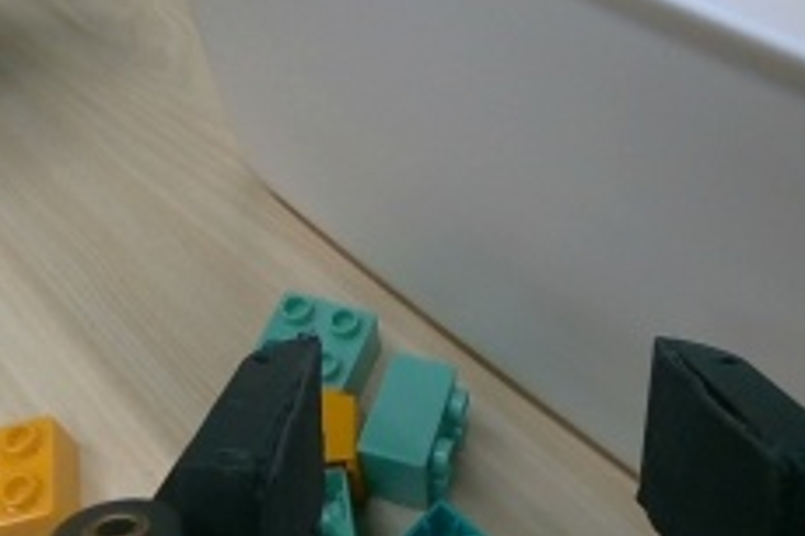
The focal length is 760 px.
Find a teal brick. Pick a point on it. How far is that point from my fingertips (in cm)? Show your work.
Where the fingertips would meet: at (478, 401), depth ~ 11.2 cm
Teal brick: at (411, 436), depth ~ 19.9 cm
Ahead = object depth - fingertip depth = 19.9 - 11.2 = 8.7 cm
Right of the fingertips ~ -1.0 cm
Down from the fingertips ~ 1.6 cm
Distance = sqrt(ahead**2 + right**2 + down**2) = sqrt(8.7**2 + (-1.0)**2 + 1.6**2) = 8.9 cm
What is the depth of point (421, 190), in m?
0.195
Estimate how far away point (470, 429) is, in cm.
23.4
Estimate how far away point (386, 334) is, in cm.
25.5
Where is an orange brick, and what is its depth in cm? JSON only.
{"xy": [8, 467], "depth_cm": 21.1}
